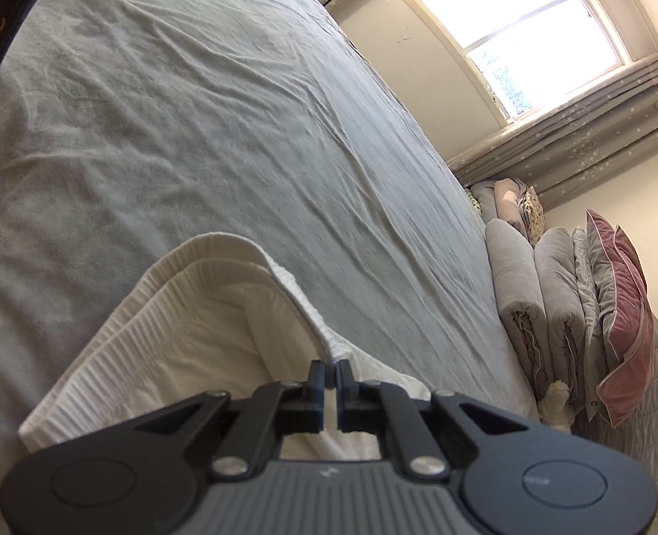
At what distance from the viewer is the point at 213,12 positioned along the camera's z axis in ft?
1.21

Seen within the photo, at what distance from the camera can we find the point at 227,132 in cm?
27.2

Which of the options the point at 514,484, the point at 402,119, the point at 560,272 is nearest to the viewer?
the point at 514,484

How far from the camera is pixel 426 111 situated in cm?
217.0

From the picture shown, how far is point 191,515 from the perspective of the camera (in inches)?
1.65

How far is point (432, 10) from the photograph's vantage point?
1830 millimetres

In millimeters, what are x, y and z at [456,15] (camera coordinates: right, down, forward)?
(908, -1833, 1806)

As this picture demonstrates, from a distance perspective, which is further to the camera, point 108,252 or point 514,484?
point 108,252

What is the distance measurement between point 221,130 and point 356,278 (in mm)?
187

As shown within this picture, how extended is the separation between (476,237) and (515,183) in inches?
51.34

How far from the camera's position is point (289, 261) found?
0.26 meters

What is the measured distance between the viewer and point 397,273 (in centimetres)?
40.6

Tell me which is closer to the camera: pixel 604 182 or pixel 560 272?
pixel 560 272

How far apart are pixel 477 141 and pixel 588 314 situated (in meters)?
1.79

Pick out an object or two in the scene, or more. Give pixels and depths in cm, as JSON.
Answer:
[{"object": "ribbed waistband", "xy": [159, 304], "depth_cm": 14.1}]

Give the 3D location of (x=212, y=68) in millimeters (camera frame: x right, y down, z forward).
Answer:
(-123, -213, 299)

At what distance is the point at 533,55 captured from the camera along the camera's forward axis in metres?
1.79

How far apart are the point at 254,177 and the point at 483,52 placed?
2521 mm
